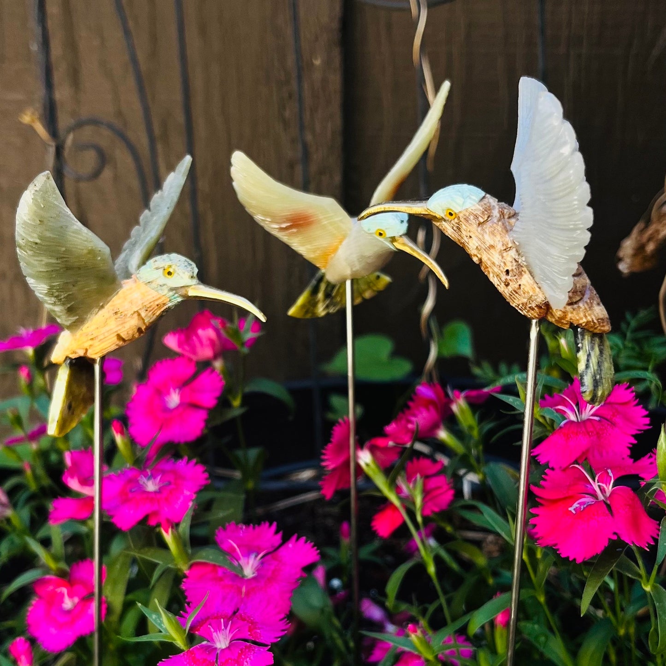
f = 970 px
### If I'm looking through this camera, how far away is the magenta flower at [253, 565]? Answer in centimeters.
approximately 30.7 centimeters

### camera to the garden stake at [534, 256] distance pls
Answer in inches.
approximately 10.1 inches

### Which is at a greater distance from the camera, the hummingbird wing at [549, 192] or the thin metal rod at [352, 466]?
the thin metal rod

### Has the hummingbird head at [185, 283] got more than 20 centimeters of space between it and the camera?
yes

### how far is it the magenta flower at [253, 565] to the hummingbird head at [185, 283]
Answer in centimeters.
approximately 9.3 centimeters

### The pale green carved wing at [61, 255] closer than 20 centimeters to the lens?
no

